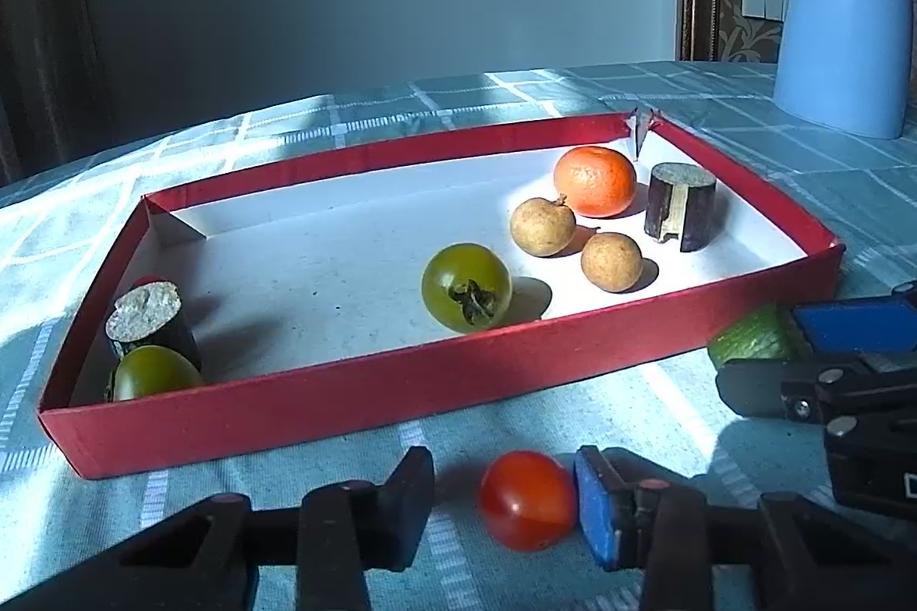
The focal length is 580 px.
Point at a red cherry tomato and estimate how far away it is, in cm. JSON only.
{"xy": [529, 499], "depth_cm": 14.2}
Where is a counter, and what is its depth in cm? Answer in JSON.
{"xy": [911, 199], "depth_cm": 33.7}
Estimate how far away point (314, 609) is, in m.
0.06
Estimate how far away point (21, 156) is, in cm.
76.9
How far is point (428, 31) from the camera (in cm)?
103.8
